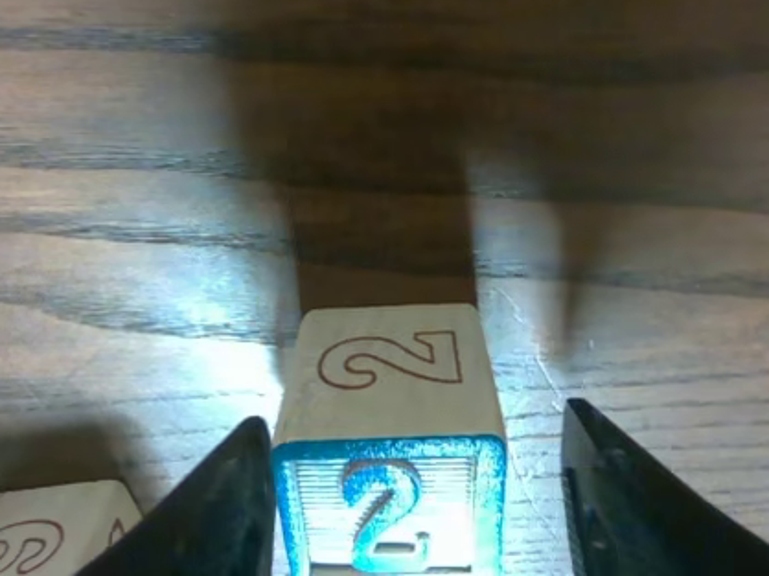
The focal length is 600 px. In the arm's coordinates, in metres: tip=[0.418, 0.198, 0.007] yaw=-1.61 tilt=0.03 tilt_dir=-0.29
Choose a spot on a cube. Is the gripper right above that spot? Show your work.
Cube: at (389, 455)
Where the gripper would land: (399, 461)
Error right in the image ≈ -0.002 m
Error up in the image ≈ 0.013 m
Image right, in the arm's axes = (cos(yaw), sin(yaw)) = (cos(-1.61), sin(-1.61)) = (-0.039, -0.999)
Image up, in the arm's axes = (-sin(yaw), cos(yaw)) = (0.999, -0.039)
Move = error right × image right + error up × image up = -0.002 × (-0.039, -0.999) + 0.013 × (0.999, -0.039) = (0.013, 0.001) m
Goal = tip + move = (0.418, 0.198) + (0.013, 0.001) = (0.431, 0.199) m
Length of the move = √(0.013² + 0.001²) = 0.013 m
Lined up (within 0.02 m)? 0.013 < 0.02, so yes
